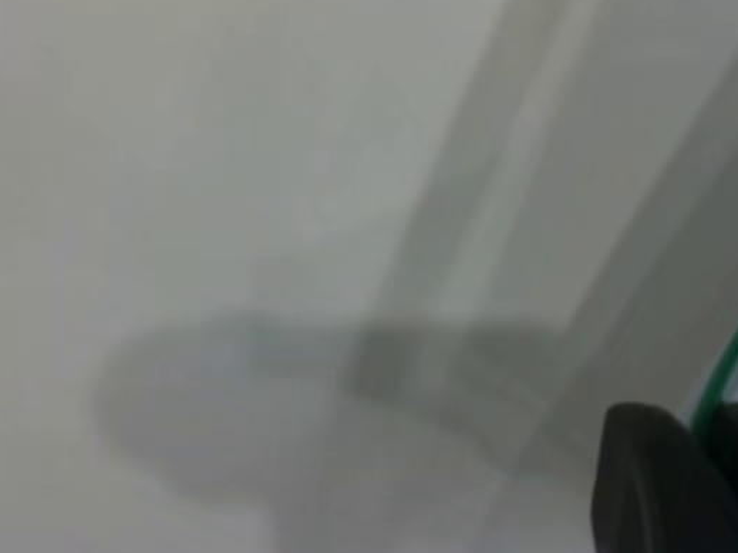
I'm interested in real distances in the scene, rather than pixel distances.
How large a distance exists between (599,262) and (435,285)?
1.26 inches

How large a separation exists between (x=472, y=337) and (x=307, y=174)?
45 mm

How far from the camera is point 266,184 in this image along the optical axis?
0.168 meters

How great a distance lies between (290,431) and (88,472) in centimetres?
3.9

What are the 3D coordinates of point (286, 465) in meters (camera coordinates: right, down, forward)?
(-0.016, 0.037, 0.169)

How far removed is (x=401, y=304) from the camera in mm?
170

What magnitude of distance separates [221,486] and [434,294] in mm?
56

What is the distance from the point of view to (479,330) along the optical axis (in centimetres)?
17.1

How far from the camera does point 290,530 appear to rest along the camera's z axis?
16.9 centimetres

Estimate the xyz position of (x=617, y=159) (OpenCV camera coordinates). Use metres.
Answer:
(0.048, -0.023, 0.172)

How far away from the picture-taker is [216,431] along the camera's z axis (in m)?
0.168

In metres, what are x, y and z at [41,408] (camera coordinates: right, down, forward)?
(-0.063, 0.025, 0.166)

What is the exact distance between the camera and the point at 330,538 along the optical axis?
0.554ft

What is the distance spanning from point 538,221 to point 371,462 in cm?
5.7

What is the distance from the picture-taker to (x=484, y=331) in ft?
0.560

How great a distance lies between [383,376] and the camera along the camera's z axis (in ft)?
0.558

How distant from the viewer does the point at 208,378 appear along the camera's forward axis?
168 millimetres

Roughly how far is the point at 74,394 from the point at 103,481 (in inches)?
0.69
